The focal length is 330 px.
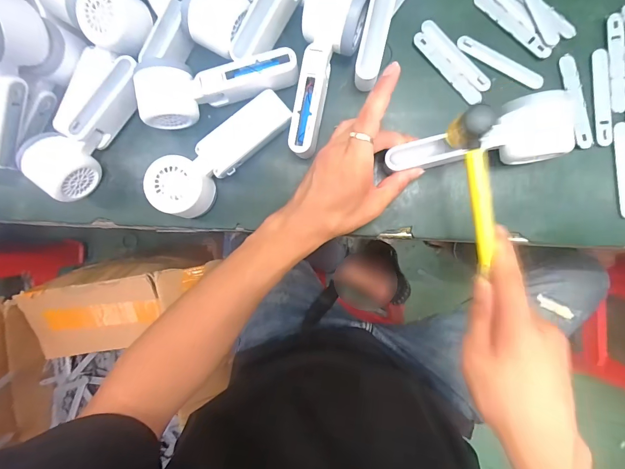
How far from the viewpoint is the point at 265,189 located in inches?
14.74

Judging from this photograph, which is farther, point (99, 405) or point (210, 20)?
point (210, 20)

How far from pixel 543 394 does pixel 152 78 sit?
0.433 meters

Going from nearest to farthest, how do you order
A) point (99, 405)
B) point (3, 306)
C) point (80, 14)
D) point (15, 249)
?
point (99, 405) < point (80, 14) < point (3, 306) < point (15, 249)

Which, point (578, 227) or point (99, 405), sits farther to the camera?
point (578, 227)

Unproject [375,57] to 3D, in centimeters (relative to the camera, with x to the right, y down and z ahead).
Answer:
(6.1, -17.2, 32.0)

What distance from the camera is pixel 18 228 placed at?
0.832 metres

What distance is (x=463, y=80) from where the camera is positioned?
0.342 metres

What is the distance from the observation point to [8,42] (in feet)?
0.959

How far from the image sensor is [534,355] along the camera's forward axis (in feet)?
0.783

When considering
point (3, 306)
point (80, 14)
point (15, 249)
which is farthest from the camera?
point (15, 249)

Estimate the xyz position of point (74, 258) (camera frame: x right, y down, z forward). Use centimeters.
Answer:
(-74.1, 7.6, 102.7)

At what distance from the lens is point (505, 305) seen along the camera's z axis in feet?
0.829

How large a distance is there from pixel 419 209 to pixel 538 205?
122 mm

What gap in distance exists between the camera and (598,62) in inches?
13.02

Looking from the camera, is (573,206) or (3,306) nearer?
(573,206)

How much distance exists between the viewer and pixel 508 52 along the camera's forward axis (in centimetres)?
34.0

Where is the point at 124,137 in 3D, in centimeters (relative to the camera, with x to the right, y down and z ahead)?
(-21.6, -11.1, 38.0)

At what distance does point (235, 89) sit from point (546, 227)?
35.2 cm

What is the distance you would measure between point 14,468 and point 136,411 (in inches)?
3.18

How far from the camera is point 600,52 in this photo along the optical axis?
0.330 metres

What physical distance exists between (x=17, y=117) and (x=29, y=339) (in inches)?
20.77

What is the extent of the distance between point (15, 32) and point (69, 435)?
34.8cm
